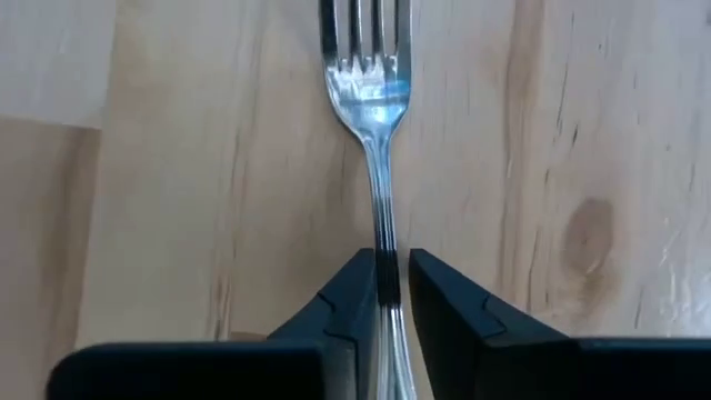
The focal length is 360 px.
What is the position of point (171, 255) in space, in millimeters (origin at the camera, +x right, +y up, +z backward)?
(-60, -17, -114)

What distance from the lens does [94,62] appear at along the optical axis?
0.11 meters

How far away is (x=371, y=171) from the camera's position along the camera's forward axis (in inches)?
4.39

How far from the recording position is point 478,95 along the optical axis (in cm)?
11.8

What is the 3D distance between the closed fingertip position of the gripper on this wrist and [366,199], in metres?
0.02

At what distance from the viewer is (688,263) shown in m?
0.12

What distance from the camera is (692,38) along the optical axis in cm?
11.9

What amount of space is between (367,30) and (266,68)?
0.110 feet

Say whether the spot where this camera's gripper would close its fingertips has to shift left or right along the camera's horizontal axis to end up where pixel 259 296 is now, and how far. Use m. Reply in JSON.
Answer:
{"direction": "left", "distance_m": 0.043}

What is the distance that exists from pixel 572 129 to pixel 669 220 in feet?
0.15

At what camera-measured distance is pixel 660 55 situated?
11.9 centimetres

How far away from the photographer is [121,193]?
11.3 cm

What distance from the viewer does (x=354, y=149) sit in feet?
0.38

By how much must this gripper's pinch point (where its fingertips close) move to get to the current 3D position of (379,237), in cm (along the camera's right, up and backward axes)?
(-0.5, 0.7, -0.3)

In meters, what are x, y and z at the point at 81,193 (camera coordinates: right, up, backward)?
(-0.087, 0.002, -0.111)

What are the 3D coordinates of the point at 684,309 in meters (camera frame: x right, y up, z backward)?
(0.111, -0.037, -0.123)

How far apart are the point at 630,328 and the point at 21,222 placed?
20.0cm

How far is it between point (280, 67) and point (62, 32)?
0.06m

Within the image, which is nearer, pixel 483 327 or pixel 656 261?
pixel 483 327

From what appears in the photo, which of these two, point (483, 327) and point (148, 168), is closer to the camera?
point (483, 327)

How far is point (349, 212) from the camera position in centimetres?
11.7

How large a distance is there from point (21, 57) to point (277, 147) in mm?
77

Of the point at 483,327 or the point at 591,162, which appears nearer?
the point at 483,327

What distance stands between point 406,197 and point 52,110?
11.0 cm

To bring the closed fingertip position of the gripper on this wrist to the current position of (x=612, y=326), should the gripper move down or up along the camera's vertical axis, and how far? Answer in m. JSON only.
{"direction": "down", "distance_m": 0.024}
